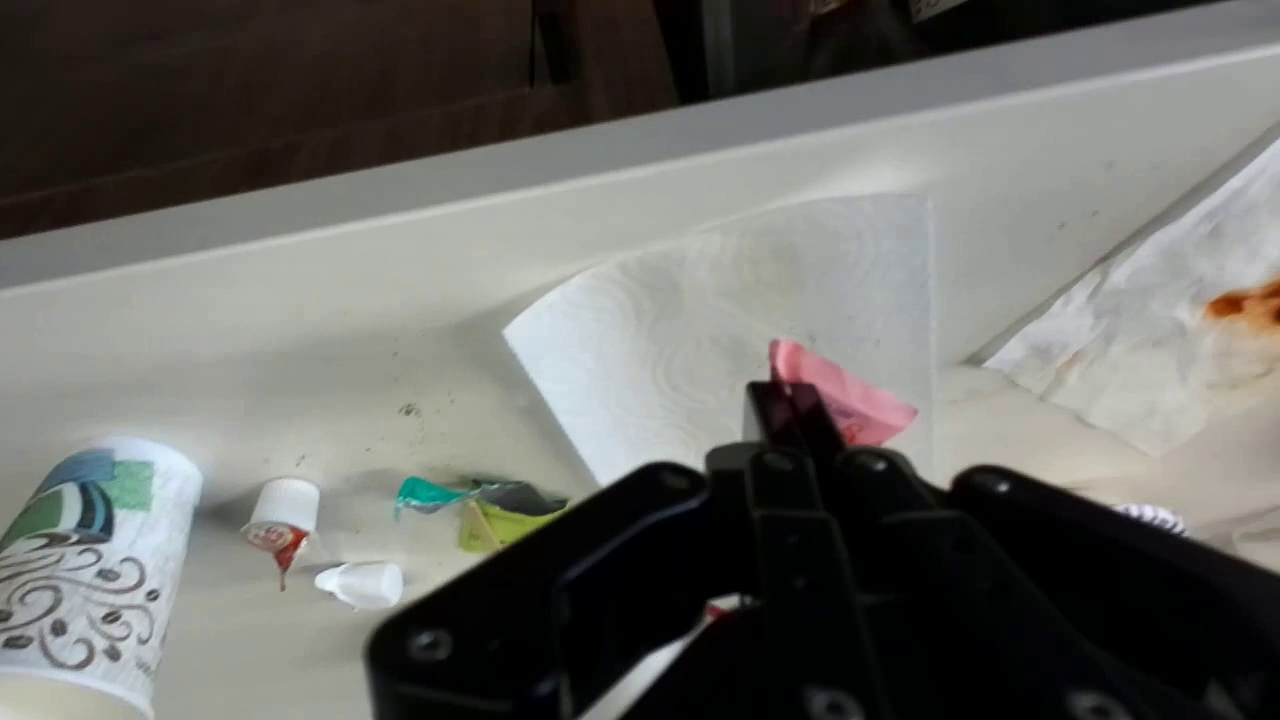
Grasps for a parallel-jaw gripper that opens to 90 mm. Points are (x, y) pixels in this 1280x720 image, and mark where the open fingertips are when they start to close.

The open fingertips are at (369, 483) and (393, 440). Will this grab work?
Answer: No

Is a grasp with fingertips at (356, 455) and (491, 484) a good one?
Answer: No

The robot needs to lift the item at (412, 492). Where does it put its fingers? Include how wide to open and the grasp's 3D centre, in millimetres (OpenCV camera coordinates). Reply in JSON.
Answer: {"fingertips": [[393, 497], [465, 443]], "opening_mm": 60, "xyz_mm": [-111, 55, 374]}

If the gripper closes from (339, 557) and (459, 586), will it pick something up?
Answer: No

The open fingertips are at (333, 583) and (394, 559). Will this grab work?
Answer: Yes

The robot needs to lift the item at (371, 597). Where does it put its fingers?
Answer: [[295, 564], [422, 581]]

